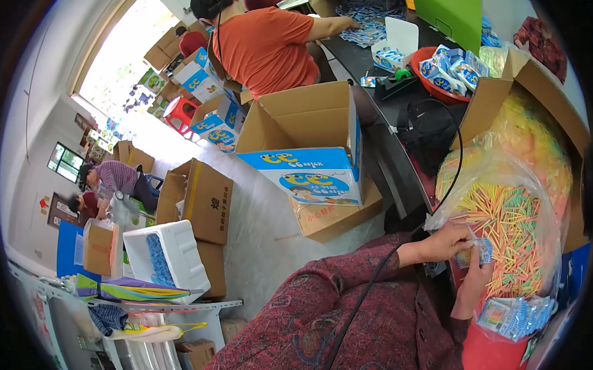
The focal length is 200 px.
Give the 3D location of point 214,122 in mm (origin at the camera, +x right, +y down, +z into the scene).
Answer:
(-606, -468, 1303)

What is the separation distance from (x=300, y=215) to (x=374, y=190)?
0.359 metres

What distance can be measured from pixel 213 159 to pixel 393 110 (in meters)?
1.630

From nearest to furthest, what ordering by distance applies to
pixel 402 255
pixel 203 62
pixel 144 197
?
pixel 402 255
pixel 203 62
pixel 144 197

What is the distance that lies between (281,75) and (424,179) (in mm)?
569

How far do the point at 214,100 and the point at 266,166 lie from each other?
1159 millimetres

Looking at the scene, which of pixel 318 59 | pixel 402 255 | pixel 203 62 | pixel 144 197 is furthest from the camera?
pixel 144 197

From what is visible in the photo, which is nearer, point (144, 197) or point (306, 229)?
point (306, 229)

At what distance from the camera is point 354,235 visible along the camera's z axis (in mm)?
1046

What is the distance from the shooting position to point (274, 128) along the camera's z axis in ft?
2.278

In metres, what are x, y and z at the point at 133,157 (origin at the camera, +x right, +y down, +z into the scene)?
(-2.253, -0.399, 1.979)

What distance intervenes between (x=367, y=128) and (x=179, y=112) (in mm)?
2042

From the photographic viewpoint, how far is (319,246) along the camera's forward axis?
1.092 m

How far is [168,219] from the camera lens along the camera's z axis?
1.212 metres

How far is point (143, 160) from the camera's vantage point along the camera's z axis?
212.7 cm

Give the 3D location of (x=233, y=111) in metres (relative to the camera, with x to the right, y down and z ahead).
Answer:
(-0.509, -0.591, 1.435)

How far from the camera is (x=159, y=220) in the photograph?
1118 mm

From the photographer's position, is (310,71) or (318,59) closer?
(310,71)

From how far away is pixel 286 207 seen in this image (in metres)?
1.256

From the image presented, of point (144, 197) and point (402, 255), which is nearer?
point (402, 255)

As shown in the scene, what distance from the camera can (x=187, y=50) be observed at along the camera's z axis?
1954 mm

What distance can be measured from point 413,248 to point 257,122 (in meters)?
0.572

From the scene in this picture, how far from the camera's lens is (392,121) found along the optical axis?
1.610ft
